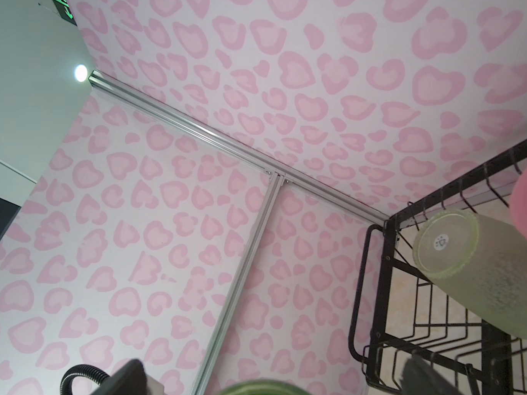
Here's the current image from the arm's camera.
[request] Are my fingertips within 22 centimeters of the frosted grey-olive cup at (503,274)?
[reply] yes
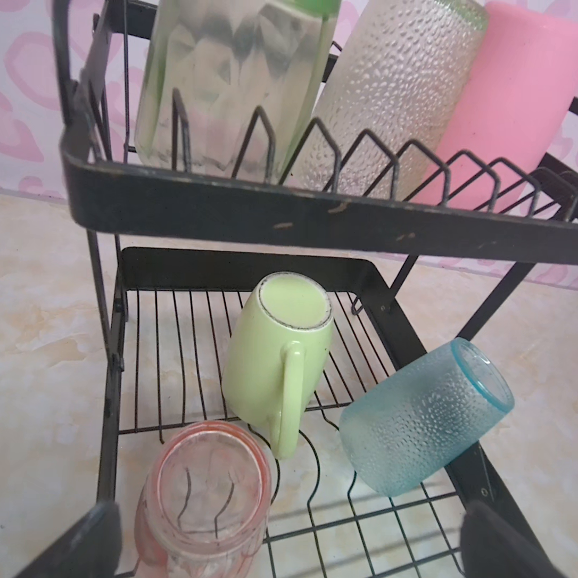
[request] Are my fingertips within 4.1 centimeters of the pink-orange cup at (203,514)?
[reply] no
